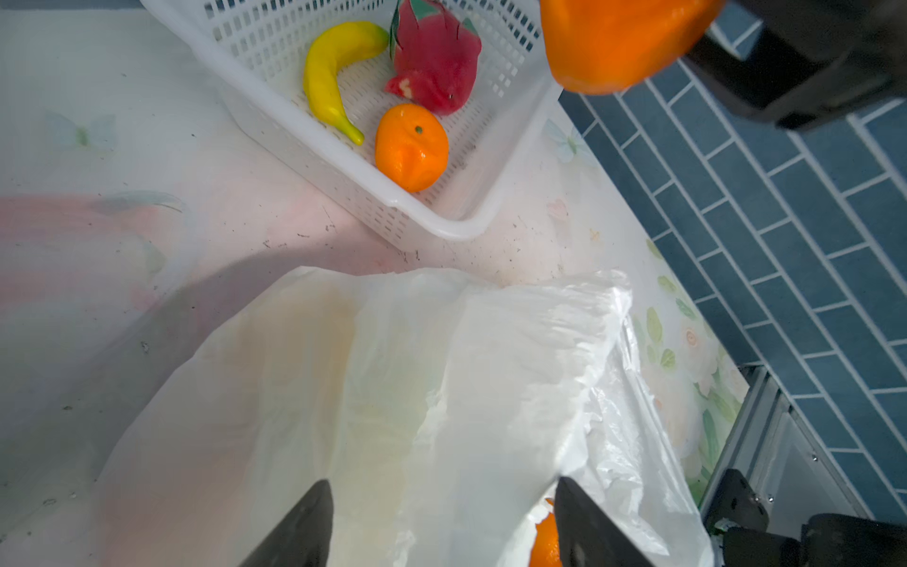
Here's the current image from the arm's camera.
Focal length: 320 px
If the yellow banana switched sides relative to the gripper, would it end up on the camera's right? yes
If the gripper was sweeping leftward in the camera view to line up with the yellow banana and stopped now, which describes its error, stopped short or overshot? stopped short
